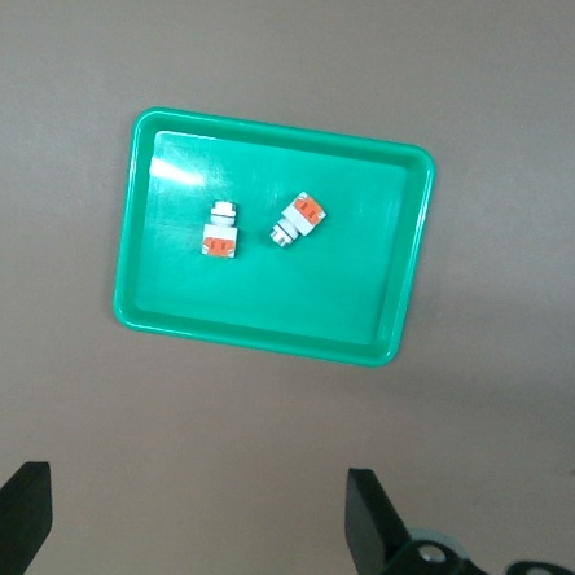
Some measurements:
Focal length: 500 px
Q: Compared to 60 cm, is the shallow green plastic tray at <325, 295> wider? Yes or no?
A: no
